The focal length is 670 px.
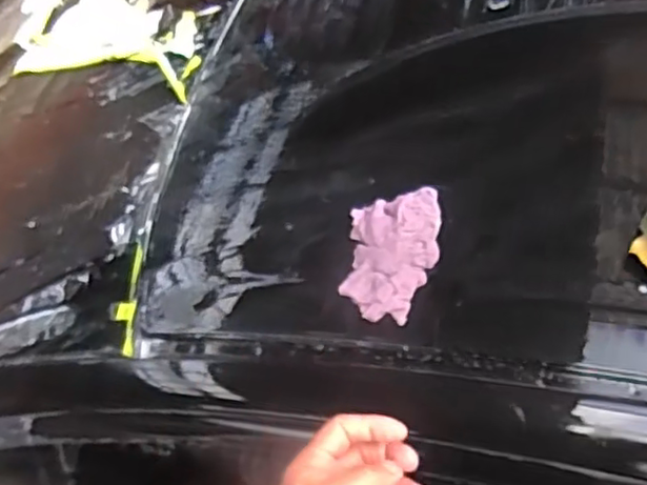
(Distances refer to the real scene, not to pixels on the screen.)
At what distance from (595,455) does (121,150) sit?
0.680 meters

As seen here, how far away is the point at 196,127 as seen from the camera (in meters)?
0.865

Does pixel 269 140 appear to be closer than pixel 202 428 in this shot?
No

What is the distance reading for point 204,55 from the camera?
95.0 cm

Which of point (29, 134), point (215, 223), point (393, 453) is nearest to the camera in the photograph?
point (393, 453)

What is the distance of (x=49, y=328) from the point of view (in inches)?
31.63

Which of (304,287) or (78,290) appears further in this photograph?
(78,290)

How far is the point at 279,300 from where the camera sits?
2.303 feet

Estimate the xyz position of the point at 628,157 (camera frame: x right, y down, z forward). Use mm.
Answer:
(893, -250, 1883)

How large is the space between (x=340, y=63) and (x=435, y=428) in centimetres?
46.8

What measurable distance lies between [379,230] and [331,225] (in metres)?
0.071

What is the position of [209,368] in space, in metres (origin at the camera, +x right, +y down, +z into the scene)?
(-0.116, 0.131, 0.706)

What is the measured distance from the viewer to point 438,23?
2.779 ft

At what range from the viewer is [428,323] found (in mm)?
640

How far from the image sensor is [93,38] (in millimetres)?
1173

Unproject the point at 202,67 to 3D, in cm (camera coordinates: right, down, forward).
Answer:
(-16.2, -23.6, 93.5)

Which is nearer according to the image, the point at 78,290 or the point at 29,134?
the point at 78,290

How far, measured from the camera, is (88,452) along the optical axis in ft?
3.112

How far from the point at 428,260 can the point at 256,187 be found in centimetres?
23.1

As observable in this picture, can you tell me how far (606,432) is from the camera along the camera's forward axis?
22.71 inches

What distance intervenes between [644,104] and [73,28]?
148.9 centimetres

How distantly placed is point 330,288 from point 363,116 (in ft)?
0.750

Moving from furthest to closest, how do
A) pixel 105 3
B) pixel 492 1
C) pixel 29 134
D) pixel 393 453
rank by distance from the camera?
1. pixel 105 3
2. pixel 29 134
3. pixel 492 1
4. pixel 393 453
